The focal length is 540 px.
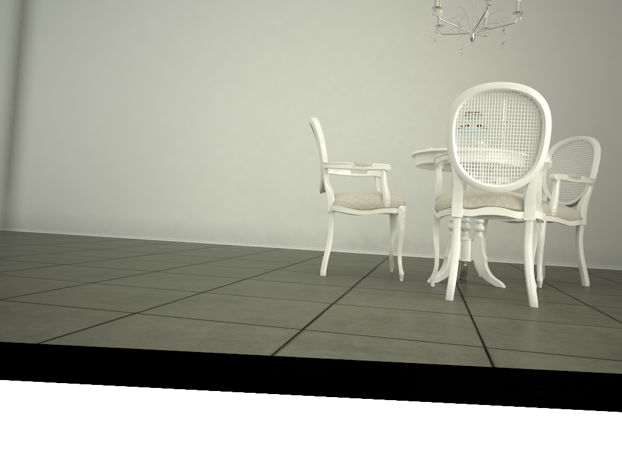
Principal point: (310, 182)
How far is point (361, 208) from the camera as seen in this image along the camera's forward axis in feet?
11.2

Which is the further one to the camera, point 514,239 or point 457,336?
point 514,239

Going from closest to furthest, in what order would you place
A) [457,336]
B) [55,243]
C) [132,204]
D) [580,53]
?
[457,336] → [55,243] → [580,53] → [132,204]

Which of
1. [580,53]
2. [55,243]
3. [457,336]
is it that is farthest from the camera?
[580,53]

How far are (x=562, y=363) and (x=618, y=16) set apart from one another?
17.1ft

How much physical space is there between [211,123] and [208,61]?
76 cm

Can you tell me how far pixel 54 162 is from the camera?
22.5 feet

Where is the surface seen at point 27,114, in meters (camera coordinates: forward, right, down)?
(6.99, -3.70, -0.89)

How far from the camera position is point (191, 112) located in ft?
21.3

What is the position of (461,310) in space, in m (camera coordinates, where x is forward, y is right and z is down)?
(2.36, 0.66, 0.56)

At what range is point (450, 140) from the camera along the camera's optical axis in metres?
2.66

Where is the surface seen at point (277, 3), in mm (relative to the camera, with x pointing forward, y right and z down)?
(6348, -399, -2114)

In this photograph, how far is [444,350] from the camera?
63.0 inches

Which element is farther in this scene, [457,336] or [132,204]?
[132,204]

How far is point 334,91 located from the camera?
6.12 metres

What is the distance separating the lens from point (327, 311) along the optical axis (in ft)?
7.13

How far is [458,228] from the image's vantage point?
2.69 metres

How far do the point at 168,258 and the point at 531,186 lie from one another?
106 inches

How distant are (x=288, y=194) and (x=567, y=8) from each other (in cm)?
359

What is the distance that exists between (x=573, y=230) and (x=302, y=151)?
2972 millimetres

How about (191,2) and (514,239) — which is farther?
(191,2)

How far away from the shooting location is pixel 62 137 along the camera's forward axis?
6847mm

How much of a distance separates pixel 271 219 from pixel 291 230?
10.6 inches
